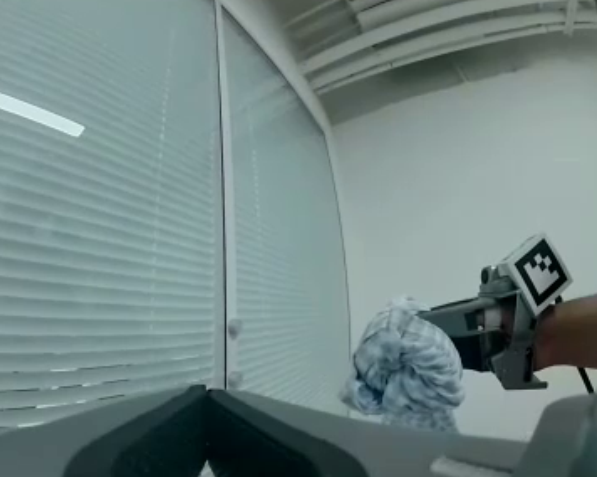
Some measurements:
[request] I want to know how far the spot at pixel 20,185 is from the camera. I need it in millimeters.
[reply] Roughly 184 mm.
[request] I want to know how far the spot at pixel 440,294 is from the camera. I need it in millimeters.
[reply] Roughly 1476 mm.
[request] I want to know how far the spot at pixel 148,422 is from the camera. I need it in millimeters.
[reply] Roughly 59 mm.
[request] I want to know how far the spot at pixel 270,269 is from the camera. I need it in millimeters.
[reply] Roughly 708 mm.
